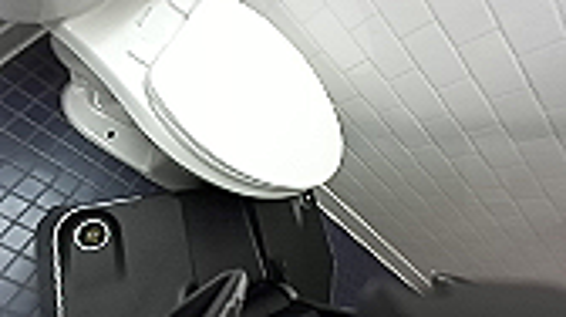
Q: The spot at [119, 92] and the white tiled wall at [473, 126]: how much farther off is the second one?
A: by 253 mm
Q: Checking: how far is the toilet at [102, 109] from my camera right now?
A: 831 mm from the camera.
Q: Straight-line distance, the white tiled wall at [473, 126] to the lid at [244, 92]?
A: My estimate is 568 mm.
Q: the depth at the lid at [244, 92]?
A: Its depth is about 585 mm.
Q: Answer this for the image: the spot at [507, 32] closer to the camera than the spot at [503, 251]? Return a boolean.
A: True
